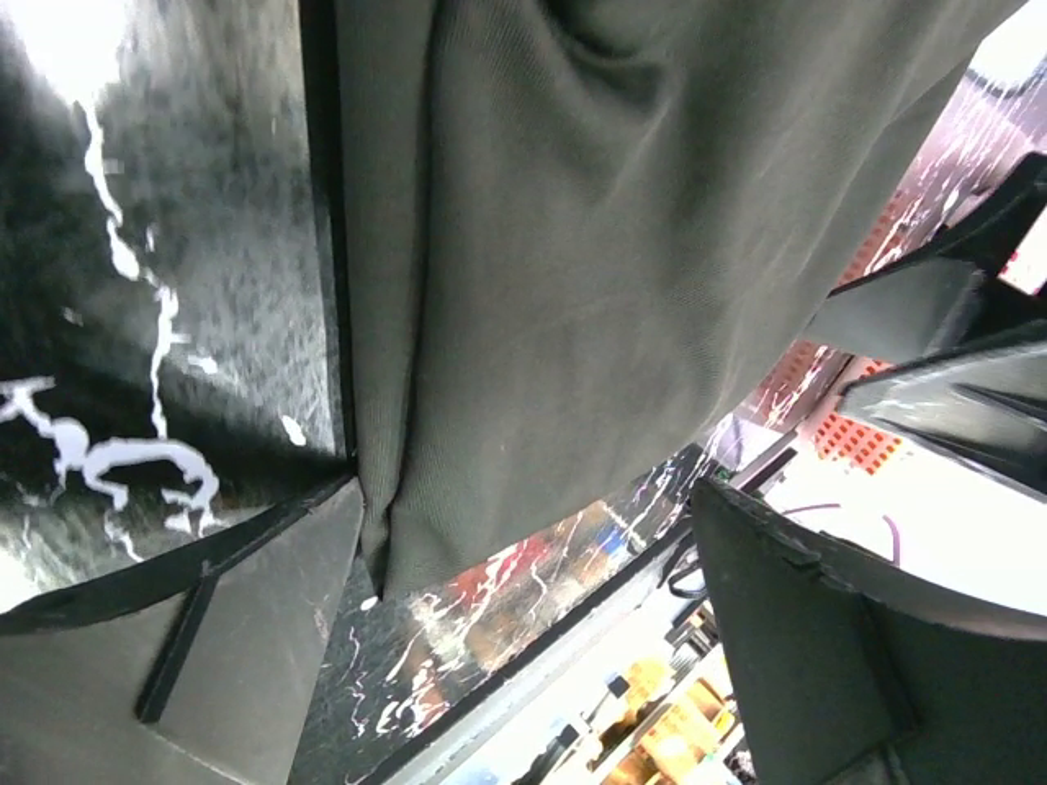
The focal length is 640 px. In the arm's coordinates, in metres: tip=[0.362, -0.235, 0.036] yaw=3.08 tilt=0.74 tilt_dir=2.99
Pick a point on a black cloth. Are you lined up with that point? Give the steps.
Black cloth: at (612, 197)
Where the gripper would land if lowered vertically: (490, 454)
Offset right in the image ≈ 0.034 m
Offset up in the image ≈ 0.056 m
Image right, in the arm's axes = (cos(yaw), sin(yaw)) = (cos(3.08), sin(3.08)) = (-0.998, 0.062)
Image up, in the arm's axes = (-sin(yaw), cos(yaw)) = (-0.062, -0.998)
Move = offset right × image right + offset up × image up = 0.034 × (-0.998, 0.062) + 0.056 × (-0.062, -0.998) = (-0.037, -0.054) m
New position = tip + move = (0.362, -0.235) + (-0.037, -0.054) = (0.325, -0.289) m
Distance to move = √((-0.037)² + (-0.054)²) = 0.065 m
Lined up (within 0.02 m)? 0.065 ≥ 0.02, so no
